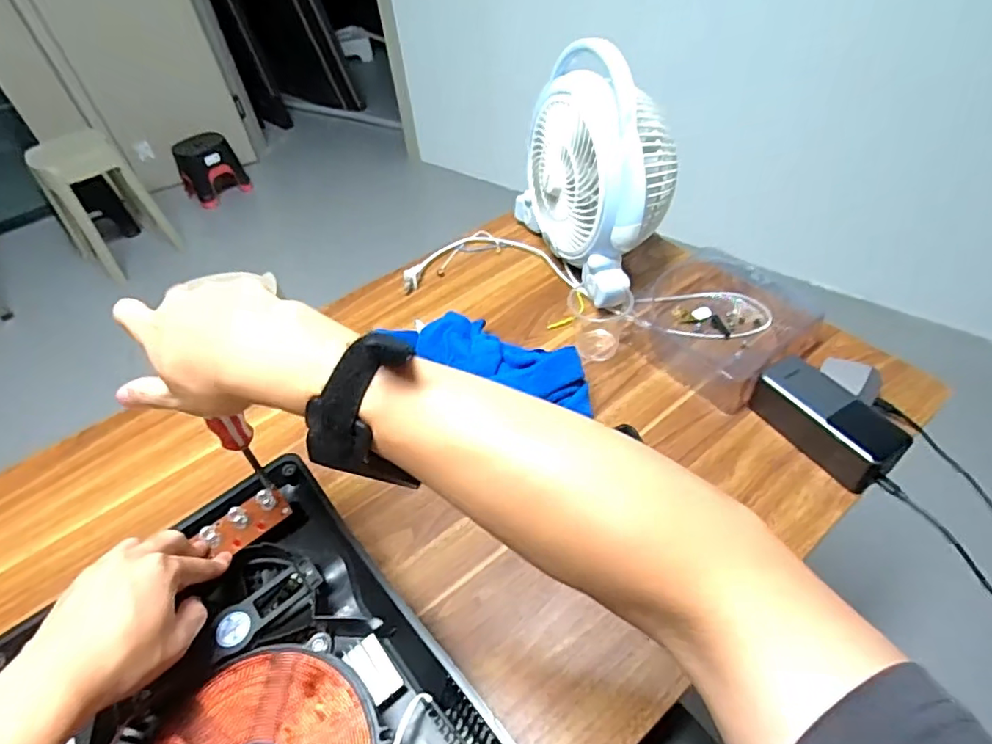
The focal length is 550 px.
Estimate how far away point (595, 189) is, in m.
0.622
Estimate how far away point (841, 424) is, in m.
0.506
